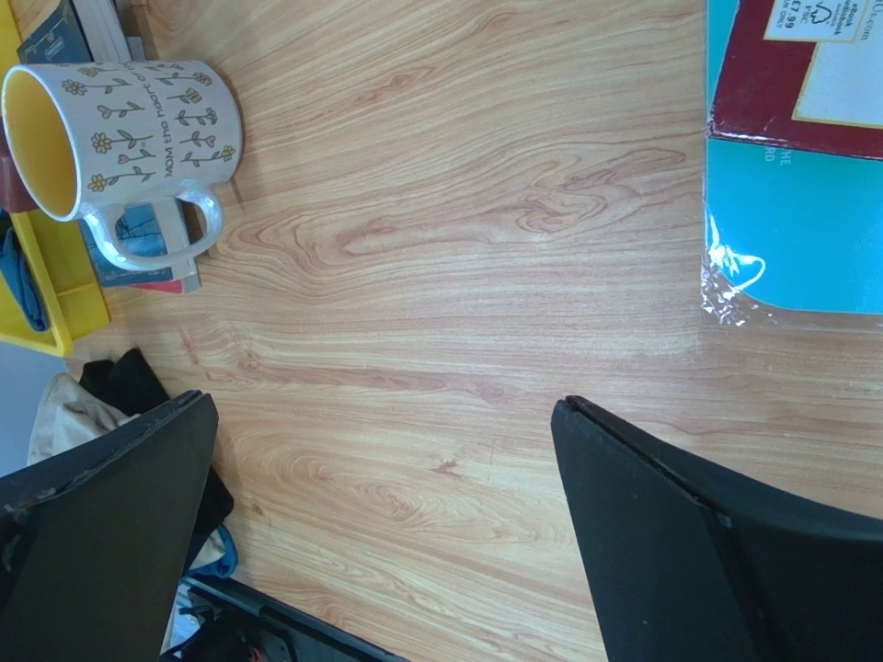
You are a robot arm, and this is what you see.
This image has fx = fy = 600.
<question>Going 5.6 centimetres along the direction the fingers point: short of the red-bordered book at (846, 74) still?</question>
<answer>Yes.</answer>
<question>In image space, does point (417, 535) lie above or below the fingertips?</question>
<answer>Below.</answer>
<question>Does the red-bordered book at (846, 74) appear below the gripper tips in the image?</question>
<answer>No.</answer>
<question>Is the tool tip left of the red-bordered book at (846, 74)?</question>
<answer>Yes.</answer>
